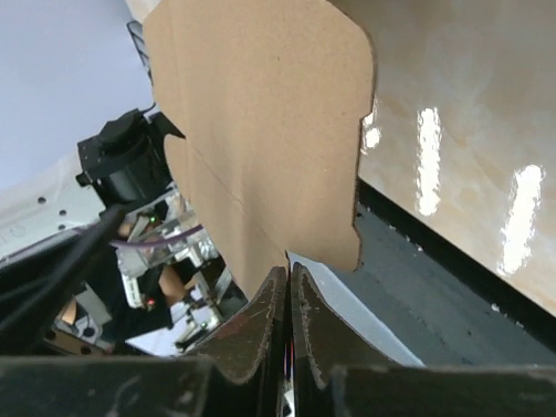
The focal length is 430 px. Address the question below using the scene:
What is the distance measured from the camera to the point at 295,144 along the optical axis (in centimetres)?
14.4

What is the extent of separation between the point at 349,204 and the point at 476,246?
11.2 cm

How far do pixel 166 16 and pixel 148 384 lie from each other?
0.26 meters

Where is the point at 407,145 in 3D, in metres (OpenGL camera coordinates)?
(0.065, 0.032, -0.214)

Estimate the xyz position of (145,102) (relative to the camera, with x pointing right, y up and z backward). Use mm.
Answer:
(-234, 188, -781)

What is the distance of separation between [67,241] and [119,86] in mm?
606

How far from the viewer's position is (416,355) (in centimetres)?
32.3

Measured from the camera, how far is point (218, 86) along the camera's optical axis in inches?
7.92

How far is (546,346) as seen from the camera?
0.630 ft

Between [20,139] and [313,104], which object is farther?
[20,139]

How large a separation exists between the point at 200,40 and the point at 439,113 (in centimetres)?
11.6

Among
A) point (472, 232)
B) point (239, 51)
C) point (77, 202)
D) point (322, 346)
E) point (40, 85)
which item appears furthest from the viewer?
point (40, 85)

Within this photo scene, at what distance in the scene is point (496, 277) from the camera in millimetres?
206

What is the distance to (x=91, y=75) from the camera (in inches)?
28.21

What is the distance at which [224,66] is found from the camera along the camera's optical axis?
18.7cm

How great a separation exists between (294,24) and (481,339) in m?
0.20

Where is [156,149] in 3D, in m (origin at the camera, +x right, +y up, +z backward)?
(-0.127, 0.062, -0.463)

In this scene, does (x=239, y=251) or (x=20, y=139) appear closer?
(x=239, y=251)

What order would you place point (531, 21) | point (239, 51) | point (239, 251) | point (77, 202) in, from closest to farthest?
1. point (531, 21)
2. point (239, 51)
3. point (239, 251)
4. point (77, 202)

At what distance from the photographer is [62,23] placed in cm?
66.0

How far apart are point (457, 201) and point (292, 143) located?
0.325 feet

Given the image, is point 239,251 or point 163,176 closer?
point 239,251

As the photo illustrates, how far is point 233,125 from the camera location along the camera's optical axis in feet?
0.64
